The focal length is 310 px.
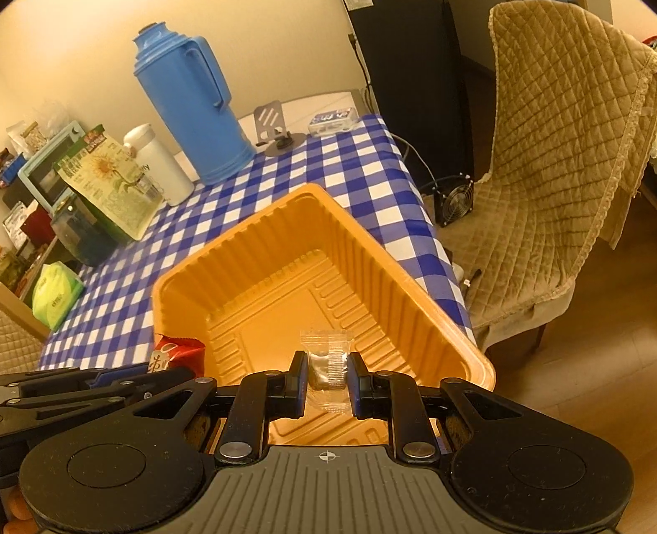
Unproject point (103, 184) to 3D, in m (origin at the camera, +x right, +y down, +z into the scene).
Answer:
(-0.474, -0.183, 0.523)

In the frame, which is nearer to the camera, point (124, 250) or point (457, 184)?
point (124, 250)

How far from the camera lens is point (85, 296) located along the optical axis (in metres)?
0.52

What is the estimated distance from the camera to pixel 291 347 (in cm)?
28.5

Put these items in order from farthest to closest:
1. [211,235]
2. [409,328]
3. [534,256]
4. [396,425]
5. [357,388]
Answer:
1. [534,256]
2. [211,235]
3. [409,328]
4. [357,388]
5. [396,425]

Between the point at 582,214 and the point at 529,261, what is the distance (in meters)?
0.18

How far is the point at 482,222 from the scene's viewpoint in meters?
0.72

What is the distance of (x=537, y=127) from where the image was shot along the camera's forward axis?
52.4cm

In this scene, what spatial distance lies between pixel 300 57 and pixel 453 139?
644 millimetres

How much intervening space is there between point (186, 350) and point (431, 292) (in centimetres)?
21.2

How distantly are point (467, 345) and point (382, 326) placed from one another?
10.6cm

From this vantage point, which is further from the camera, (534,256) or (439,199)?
(439,199)

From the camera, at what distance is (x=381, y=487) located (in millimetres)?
45

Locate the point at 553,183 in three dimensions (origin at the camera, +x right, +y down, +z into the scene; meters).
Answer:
(0.487, -0.190, 0.536)

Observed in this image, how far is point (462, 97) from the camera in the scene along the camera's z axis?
822mm

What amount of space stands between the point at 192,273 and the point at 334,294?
0.16 meters

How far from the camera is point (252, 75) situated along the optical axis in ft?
3.42

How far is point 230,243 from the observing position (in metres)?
0.33

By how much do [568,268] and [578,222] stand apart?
0.11 metres

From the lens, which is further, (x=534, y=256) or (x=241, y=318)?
(x=534, y=256)

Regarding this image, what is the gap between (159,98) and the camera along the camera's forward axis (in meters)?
0.46

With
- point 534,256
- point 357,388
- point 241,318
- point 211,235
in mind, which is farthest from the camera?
point 534,256

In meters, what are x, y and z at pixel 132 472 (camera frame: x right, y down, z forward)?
(-0.037, 0.038, 0.041)
